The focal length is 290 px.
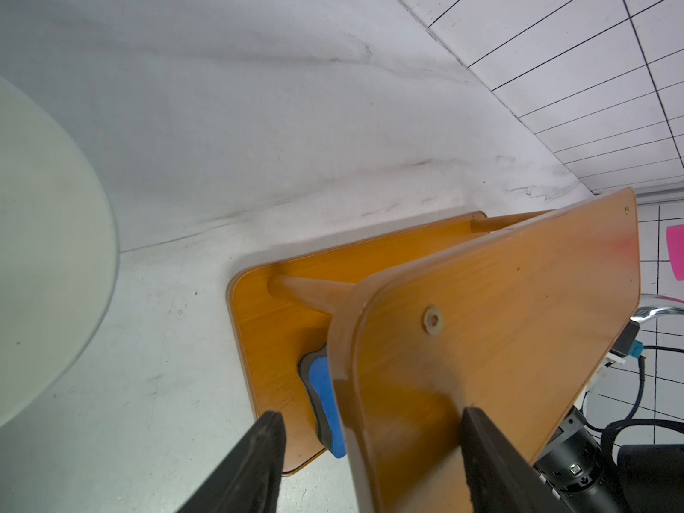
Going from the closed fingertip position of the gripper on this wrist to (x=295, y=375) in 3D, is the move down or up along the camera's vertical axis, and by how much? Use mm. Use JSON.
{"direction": "down", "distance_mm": 27}

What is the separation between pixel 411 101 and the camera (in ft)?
0.93

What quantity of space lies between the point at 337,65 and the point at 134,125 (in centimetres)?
15.4

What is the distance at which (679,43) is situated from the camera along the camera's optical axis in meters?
0.28

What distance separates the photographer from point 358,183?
24.6cm

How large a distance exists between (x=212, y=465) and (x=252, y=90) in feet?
0.74

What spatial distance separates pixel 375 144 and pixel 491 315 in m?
0.20

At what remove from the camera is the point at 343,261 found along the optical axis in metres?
0.23

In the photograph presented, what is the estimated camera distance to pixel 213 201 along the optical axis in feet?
0.61

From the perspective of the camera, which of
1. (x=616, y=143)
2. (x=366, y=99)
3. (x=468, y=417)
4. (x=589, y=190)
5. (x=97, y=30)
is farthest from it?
(x=589, y=190)

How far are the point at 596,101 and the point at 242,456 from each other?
0.54 meters

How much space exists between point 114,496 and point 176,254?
0.12 metres

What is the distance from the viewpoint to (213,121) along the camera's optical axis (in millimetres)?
187

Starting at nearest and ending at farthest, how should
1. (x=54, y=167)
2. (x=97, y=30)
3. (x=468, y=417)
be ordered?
(x=468, y=417) < (x=54, y=167) < (x=97, y=30)

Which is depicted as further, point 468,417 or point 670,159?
point 670,159

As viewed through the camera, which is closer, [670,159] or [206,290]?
[206,290]

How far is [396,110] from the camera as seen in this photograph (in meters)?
0.27

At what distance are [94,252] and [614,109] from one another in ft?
1.90

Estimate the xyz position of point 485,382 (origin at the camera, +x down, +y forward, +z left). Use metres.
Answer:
(0.041, 0.096, -0.050)

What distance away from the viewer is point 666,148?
0.43m

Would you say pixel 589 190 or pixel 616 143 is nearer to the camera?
pixel 616 143

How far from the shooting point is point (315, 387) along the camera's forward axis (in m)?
0.19

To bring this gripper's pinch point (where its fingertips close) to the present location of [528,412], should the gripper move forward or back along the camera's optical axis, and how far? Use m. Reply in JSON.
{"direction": "forward", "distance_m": 0.020}

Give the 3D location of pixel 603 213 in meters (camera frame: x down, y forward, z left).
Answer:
(-0.027, 0.178, -0.174)

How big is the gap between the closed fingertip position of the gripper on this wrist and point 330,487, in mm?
178

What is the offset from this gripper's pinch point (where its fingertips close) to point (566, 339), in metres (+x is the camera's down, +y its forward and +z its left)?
(-0.011, 0.045, -0.108)

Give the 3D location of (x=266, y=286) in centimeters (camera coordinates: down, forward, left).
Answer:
(1.9, 19.6, 4.9)
